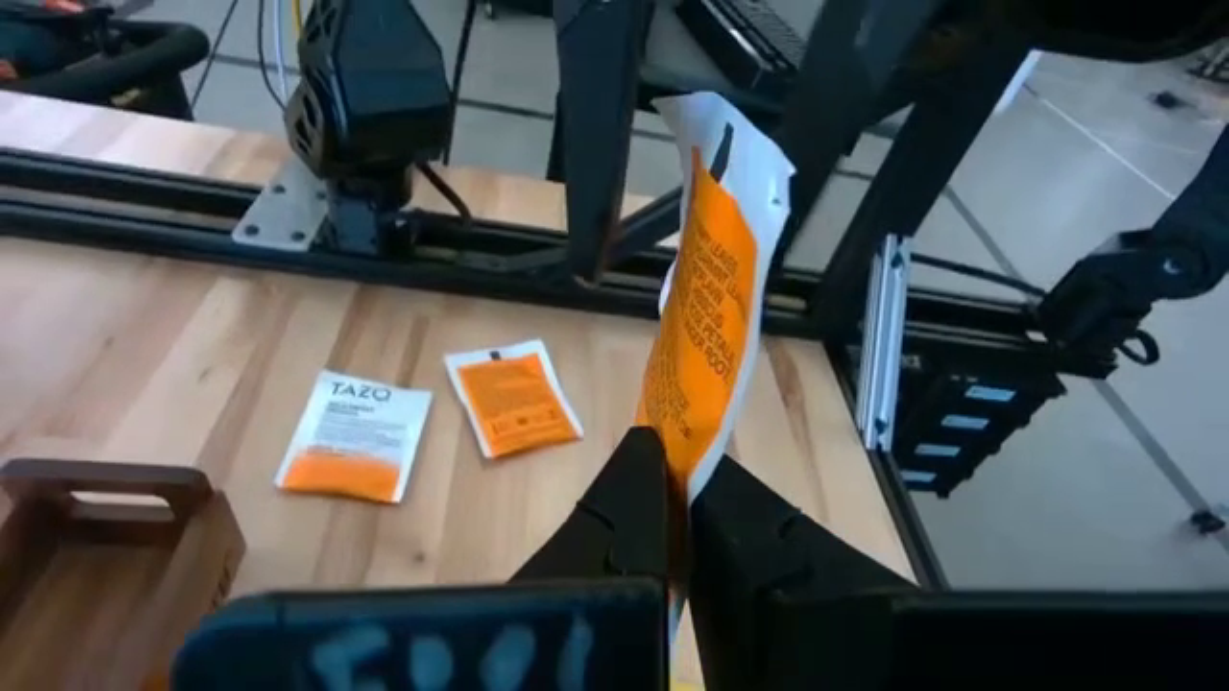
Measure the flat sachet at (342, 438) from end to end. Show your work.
Physical span ≈ 6.7 cm
Endpoints: (297, 429), (415, 454)
Span in pixels = √((415 - 297)² + (454 - 429)²) = 121 px
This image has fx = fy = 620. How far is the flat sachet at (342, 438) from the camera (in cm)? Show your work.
Distance = focal length · physical span / span in pixels = 620 · 6.7 / 121 = 34.3 cm
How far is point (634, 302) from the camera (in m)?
0.476
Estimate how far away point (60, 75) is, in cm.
112.9
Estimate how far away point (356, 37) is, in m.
0.340
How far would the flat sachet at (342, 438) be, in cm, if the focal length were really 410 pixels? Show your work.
Distance = focal length · physical span / span in pixels = 410 · 6.7 / 121 = 22.7 cm
